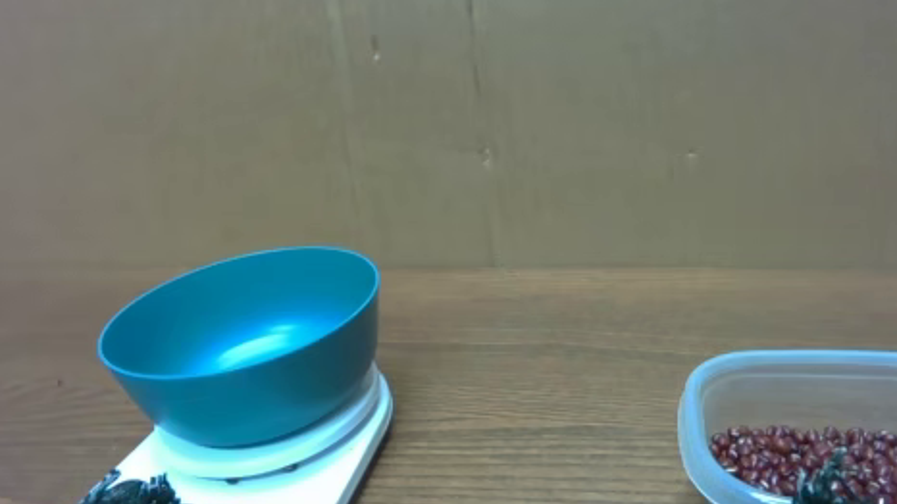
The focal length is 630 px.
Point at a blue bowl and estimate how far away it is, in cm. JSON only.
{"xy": [239, 347], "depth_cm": 44.9}
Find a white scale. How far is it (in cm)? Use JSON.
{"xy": [264, 497], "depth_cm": 33.9}
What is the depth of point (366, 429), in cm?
38.3
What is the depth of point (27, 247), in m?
0.817
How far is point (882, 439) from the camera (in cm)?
30.8
